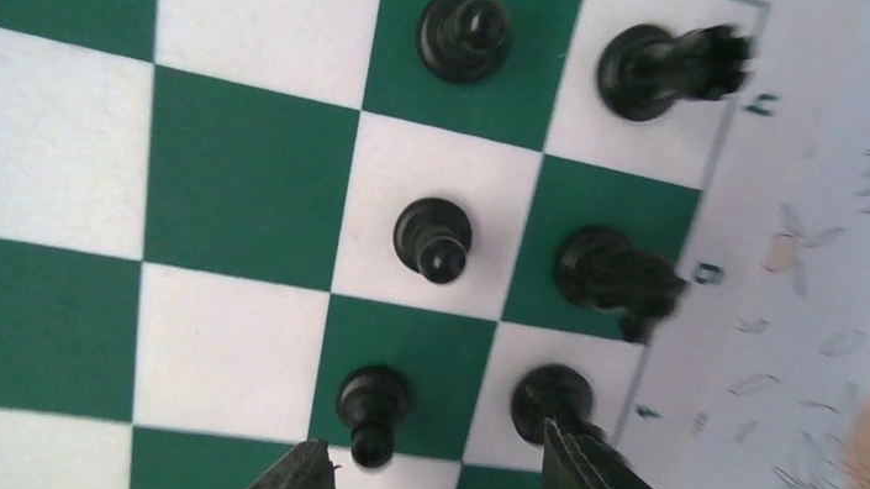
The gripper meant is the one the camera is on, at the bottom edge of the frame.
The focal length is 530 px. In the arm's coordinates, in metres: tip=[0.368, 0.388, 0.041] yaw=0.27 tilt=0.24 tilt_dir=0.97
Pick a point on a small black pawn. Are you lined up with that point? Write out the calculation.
Small black pawn: at (373, 404)
Spot straight below the gripper: (429, 396)
Gap right in the image ≈ -0.012 m
Gap up in the image ≈ 0.004 m
Image right, in the arm's axes = (cos(yaw), sin(yaw)) = (cos(0.27), sin(0.27)) = (0.964, 0.267)
Image up, in the arm's axes = (-sin(yaw), cos(yaw)) = (-0.267, 0.964)
Move = gap right * image right + gap up * image up = -0.012 * (0.964, 0.267) + 0.004 * (-0.267, 0.964) = (-0.013, 0.001) m
Goal = tip + move = (0.368, 0.388) + (-0.013, 0.001) = (0.355, 0.389) m
Length of the move = sqrt((-0.013)^2 + 0.001^2) = 0.013 m
Lined up (within 0.02 m)? 0.013 < 0.02, so yes
